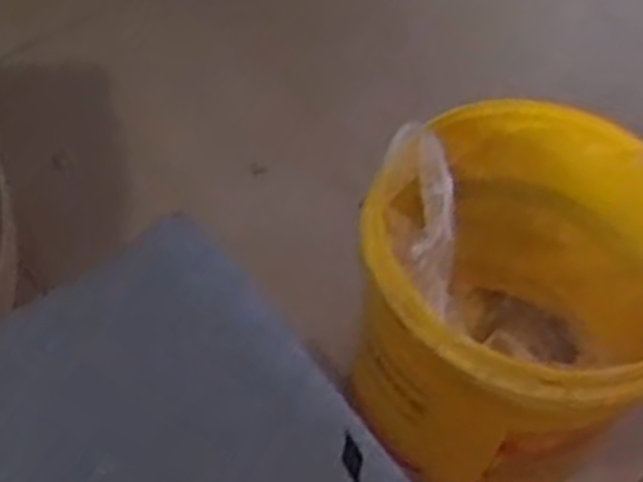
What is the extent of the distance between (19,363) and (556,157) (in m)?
0.49

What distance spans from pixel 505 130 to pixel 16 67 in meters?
0.71

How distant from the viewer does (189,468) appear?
21.94 inches

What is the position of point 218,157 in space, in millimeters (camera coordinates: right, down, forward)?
(-149, -120, 1506)

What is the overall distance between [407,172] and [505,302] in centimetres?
25.0

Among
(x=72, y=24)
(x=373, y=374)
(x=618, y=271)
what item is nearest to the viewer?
(x=373, y=374)

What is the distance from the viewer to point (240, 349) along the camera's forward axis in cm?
59.1

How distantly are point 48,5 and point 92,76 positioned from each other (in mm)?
109

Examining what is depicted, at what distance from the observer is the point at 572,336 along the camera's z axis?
1.00 m

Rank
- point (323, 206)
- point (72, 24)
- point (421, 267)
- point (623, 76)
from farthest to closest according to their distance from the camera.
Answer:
point (323, 206), point (72, 24), point (623, 76), point (421, 267)

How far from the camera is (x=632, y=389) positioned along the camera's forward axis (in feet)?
2.39

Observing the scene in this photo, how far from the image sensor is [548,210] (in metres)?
0.93

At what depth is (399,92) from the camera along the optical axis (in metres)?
1.41

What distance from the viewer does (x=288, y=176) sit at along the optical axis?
5.024 feet

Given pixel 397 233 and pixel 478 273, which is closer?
pixel 397 233

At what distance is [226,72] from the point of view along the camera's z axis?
4.470 feet

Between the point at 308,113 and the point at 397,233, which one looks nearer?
the point at 397,233

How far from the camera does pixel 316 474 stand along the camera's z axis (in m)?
0.56

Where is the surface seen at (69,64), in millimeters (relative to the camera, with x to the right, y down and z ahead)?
(-320, -225, 1316)

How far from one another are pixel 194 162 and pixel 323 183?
0.628 feet

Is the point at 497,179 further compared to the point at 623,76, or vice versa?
the point at 623,76

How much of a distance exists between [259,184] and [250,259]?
0.546 ft

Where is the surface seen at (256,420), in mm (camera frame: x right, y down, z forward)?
(-36, 99, 572)
